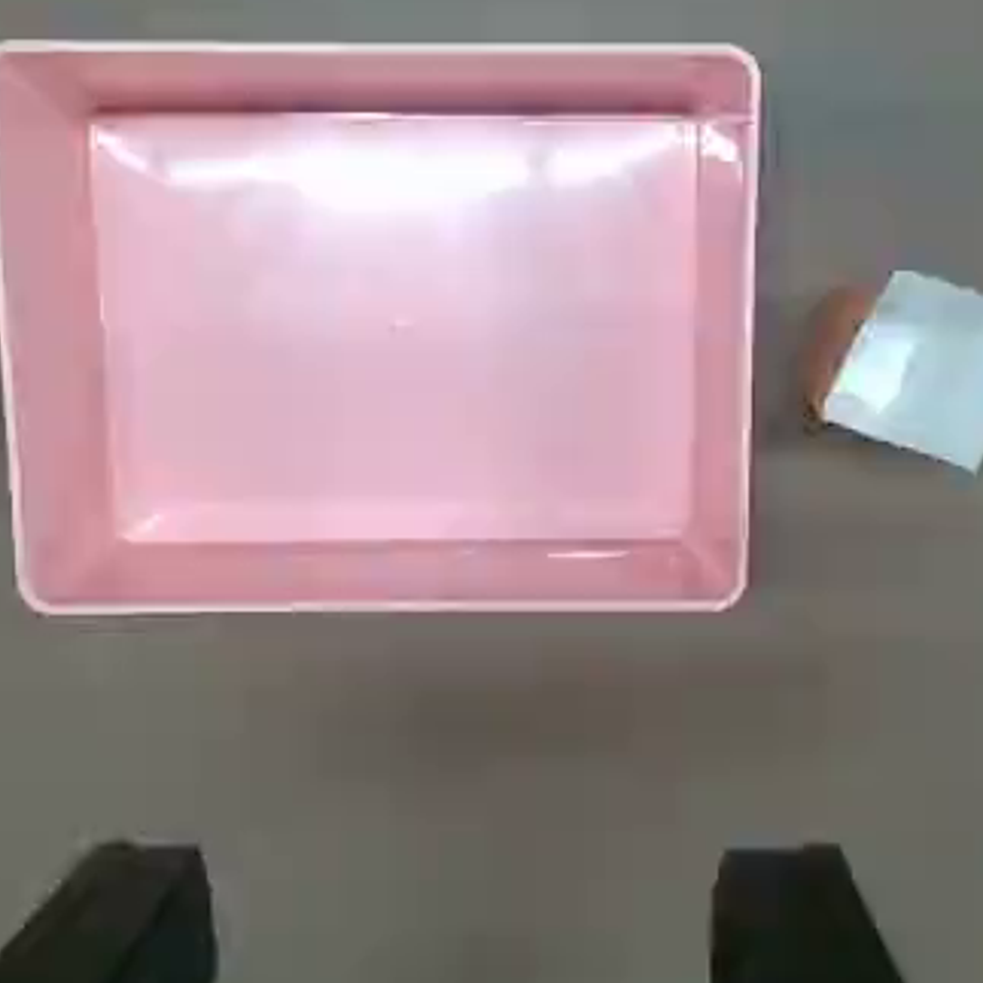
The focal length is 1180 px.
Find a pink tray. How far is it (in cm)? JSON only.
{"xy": [366, 324], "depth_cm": 59.6}
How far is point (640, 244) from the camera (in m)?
0.59
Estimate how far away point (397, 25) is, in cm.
57.1
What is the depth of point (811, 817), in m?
0.65
